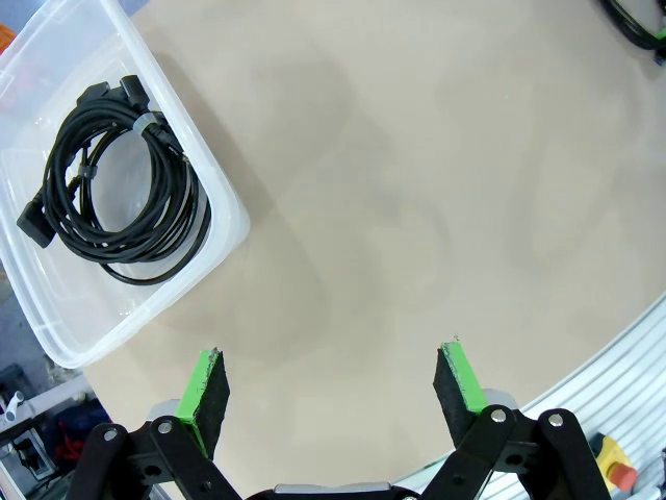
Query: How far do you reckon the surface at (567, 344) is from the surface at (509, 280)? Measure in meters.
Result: 0.094
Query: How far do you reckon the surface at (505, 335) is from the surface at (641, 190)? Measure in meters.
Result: 0.218
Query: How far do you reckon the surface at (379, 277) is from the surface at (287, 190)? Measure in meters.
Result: 0.113
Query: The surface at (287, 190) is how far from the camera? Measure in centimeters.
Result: 33.3
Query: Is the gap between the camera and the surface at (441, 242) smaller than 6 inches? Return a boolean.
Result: False
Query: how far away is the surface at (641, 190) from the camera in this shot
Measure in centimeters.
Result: 29.6
